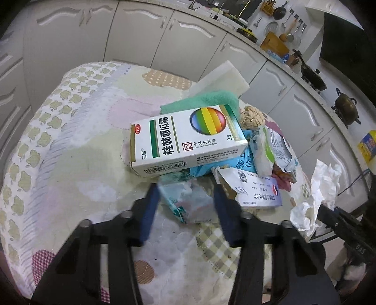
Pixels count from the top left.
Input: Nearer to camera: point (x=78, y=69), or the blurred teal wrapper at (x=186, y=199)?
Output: The blurred teal wrapper at (x=186, y=199) is in front.
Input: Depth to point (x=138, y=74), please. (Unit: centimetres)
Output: 24.2 centimetres, roughly.
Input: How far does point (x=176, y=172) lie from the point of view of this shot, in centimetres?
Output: That's 14.2 centimetres.
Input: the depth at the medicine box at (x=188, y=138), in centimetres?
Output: 12.4 centimetres, roughly.
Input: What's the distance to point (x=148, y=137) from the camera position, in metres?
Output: Somewhere near 0.127 metres.
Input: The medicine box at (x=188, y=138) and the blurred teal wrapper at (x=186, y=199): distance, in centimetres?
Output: They're about 5.4 centimetres apart.
